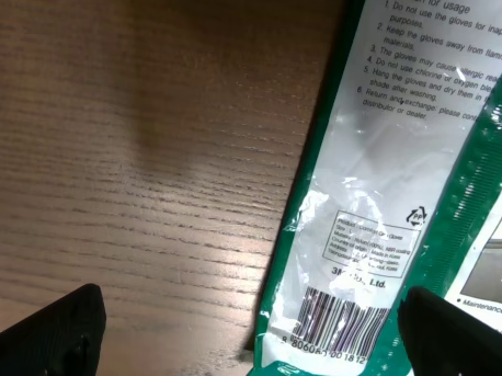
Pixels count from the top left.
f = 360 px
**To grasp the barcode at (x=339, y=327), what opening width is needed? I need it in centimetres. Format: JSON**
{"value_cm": 3.4}

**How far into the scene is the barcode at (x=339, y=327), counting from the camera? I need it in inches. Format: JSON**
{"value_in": 6.0}

